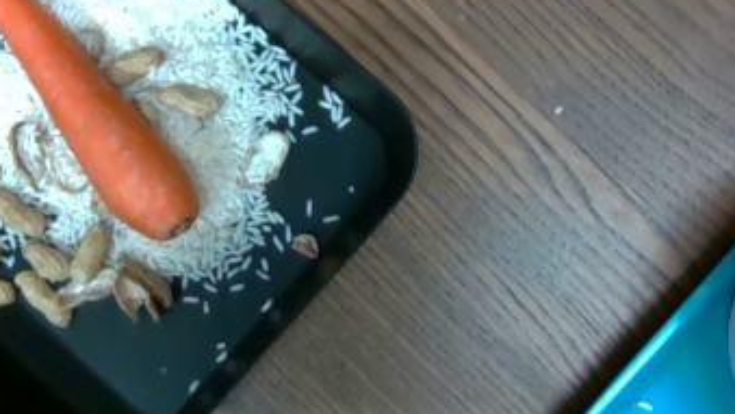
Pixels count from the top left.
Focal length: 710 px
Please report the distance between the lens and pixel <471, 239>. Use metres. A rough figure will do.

Estimated at 0.27 m.

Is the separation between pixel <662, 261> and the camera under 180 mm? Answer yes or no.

No

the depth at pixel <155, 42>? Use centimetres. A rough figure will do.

It's 27 cm away.

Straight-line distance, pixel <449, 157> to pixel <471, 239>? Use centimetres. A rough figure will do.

Estimated: 3 cm.

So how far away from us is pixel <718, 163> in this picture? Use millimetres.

About 272 mm.

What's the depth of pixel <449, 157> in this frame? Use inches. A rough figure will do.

I'd estimate 11 in.

